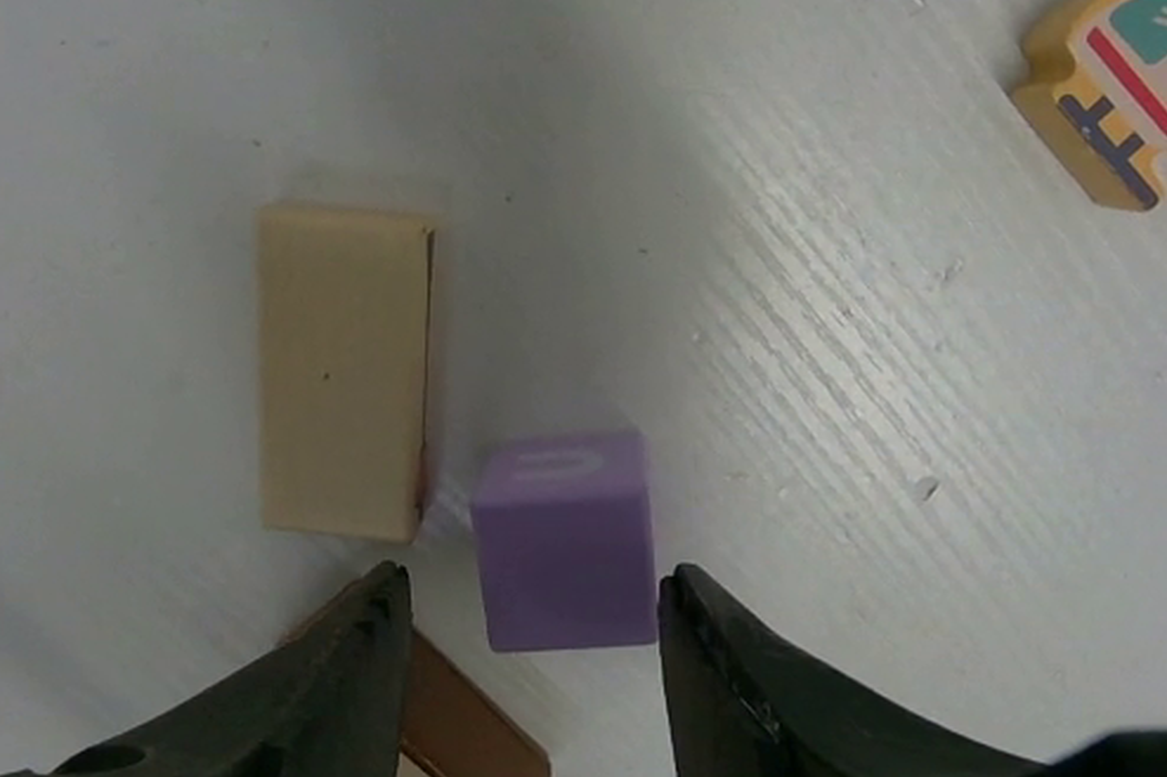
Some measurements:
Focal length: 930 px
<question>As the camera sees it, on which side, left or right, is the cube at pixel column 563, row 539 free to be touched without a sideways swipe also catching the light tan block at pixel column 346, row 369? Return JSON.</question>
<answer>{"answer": "right"}</answer>
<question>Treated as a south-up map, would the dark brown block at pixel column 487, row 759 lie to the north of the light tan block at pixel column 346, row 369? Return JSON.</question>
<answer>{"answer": "yes"}</answer>
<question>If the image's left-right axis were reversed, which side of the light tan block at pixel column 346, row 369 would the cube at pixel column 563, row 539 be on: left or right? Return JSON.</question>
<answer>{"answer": "left"}</answer>
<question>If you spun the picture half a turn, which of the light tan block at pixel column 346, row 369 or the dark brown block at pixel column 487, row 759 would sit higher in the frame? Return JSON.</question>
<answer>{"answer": "the dark brown block"}</answer>
